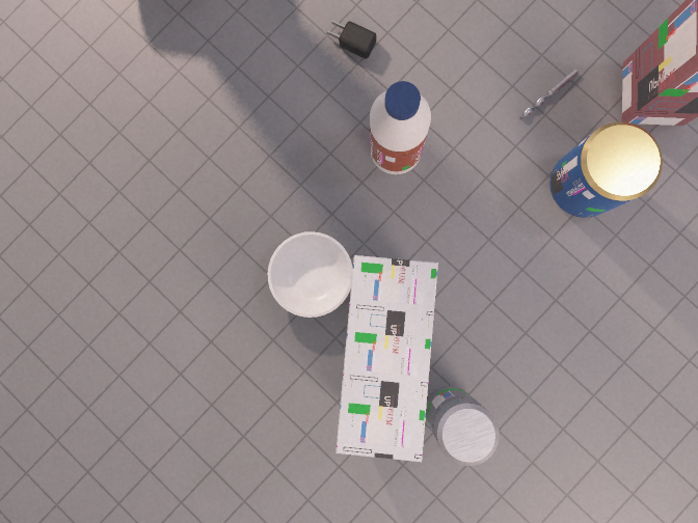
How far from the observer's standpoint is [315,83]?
0.693m

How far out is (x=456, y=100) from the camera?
2.246 feet

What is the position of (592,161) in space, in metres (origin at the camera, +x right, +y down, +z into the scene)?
(0.223, -0.092, 0.563)

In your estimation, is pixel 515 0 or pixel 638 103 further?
pixel 515 0

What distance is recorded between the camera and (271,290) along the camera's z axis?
648mm

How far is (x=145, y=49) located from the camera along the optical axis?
704mm

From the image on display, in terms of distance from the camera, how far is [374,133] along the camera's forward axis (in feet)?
1.867

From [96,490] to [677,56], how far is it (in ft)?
2.372

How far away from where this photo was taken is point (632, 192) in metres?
0.559

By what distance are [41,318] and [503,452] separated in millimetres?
525

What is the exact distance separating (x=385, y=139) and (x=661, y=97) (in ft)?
0.892

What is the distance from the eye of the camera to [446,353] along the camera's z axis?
0.663 m

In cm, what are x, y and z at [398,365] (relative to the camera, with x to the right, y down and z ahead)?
(3.6, 7.7, 45.5)

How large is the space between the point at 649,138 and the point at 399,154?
0.751 ft

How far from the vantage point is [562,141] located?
0.676m
